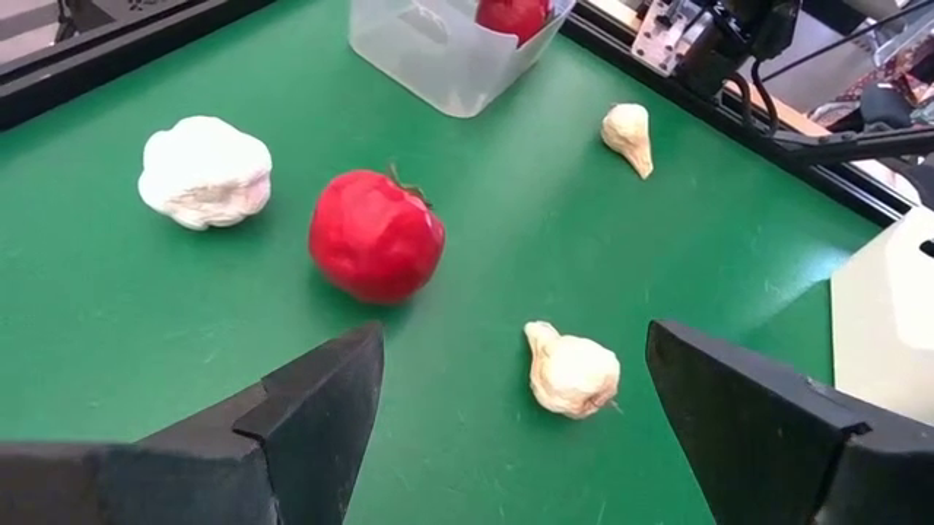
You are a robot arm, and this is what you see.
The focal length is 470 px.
After mirroring the image left-to-right, would the white garlic-like bulb located at <206, 187> sit to the right or left of the glossy round red fruit located at <377, 231>? Return JSON.
Answer:
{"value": "right"}
If the image were spun half a turn in its own plane, would the glossy round red fruit located at <377, 231> lie to the left or right of the garlic bulb located at <575, 366>? Return JSON.
Answer:
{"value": "right"}
Rotating the picture 90 degrees counterclockwise, which would sit farther right, the garlic bulb located at <575, 366> or the white garlic-like bulb located at <206, 187>? Return JSON.
Answer:
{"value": "the garlic bulb"}
Turn this picture upside down. Is the white garlic-like bulb located at <206, 187> then on the left or right of the garlic bulb located at <575, 366>? Return JSON.
Answer:
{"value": "right"}
